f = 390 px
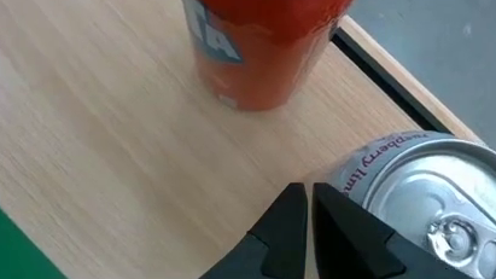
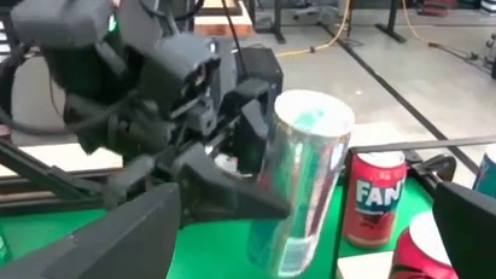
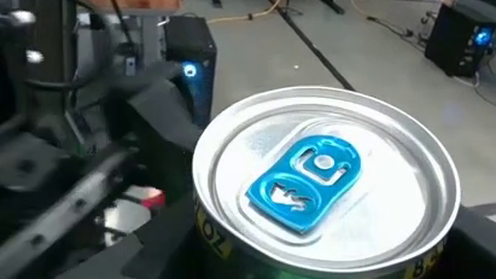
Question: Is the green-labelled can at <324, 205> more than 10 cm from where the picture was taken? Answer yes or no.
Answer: No

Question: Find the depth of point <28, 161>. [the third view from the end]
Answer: 21.7 cm

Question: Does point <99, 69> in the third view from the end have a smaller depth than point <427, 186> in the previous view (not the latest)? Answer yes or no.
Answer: Yes

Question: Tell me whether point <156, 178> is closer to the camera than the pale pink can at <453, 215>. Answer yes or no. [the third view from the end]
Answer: No

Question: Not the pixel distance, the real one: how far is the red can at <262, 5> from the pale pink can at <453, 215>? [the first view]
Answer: 8.1 cm

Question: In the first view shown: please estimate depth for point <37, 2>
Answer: 23.4 cm

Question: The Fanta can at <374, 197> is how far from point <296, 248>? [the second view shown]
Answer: 19.2 cm

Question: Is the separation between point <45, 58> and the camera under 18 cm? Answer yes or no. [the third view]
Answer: No

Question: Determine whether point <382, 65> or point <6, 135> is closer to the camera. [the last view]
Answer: Point <6, 135>

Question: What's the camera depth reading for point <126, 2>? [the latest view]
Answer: 125.5 cm

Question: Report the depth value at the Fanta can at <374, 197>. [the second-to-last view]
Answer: 43.7 cm

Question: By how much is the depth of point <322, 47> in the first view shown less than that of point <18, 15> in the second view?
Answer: 10.9 cm

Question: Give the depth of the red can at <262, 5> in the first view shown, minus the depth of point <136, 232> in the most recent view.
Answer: 3.8 cm

